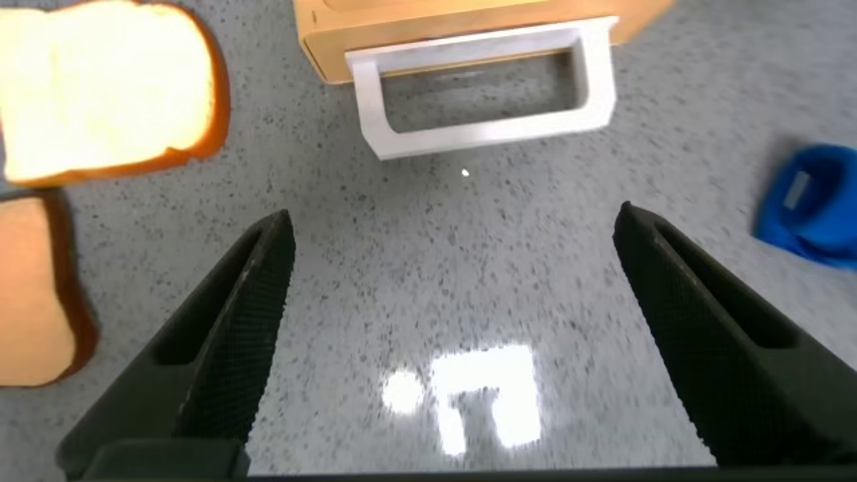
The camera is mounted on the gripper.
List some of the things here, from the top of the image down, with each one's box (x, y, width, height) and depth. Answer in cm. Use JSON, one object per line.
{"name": "bread slice", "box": [0, 0, 229, 187], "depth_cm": 26.0}
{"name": "wooden box with handle", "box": [295, 0, 377, 159], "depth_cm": 22.0}
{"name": "blue cloth", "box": [755, 145, 102, 124], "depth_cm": 26.3}
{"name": "bread slice", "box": [0, 191, 96, 196], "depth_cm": 25.8}

